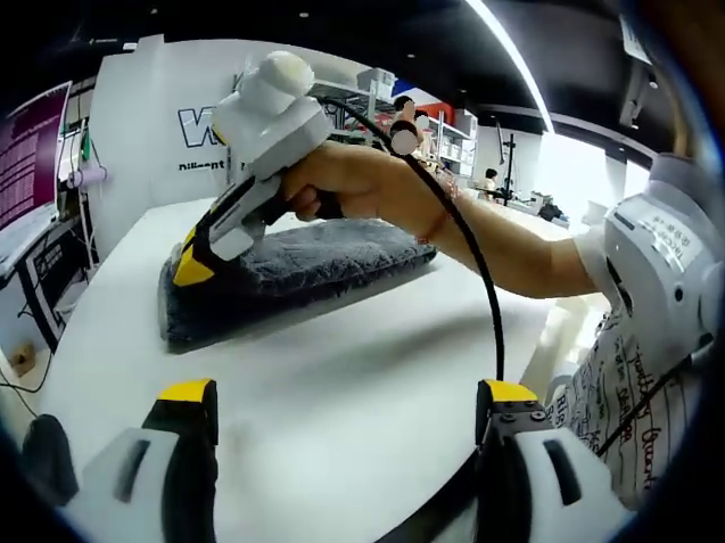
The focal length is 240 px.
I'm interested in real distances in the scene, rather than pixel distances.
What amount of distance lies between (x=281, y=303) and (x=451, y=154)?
4.675 m

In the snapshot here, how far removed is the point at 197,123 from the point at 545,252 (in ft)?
9.467

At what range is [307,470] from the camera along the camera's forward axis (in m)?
0.096

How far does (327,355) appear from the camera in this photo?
0.608 feet

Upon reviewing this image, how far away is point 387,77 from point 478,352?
335.3 centimetres

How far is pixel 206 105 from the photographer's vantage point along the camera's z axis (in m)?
1.673

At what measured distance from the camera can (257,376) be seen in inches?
6.10

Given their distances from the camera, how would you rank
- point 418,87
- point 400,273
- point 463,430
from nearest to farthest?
point 463,430
point 400,273
point 418,87

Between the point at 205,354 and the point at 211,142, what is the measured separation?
2708 mm

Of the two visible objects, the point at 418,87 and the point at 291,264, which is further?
the point at 418,87

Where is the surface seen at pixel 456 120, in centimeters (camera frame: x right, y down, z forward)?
(222.0, -351.8, 446.0)

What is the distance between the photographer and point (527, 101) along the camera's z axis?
11.045 feet

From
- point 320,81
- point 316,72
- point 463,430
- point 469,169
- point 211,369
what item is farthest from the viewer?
point 469,169

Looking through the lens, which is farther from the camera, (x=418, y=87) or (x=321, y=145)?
(x=418, y=87)

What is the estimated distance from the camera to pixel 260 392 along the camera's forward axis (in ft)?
0.467

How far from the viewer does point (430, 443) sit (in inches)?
4.63

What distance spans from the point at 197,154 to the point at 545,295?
112.15 inches

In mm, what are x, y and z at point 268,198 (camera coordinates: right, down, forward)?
(-67, -52, 157)

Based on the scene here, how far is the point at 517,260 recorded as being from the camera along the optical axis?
0.212 m

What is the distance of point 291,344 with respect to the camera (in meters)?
0.192

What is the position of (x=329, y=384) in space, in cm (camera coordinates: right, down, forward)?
(-2.4, 8.1, 15.9)

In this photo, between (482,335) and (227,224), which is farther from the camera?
(482,335)

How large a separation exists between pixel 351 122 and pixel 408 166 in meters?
3.377
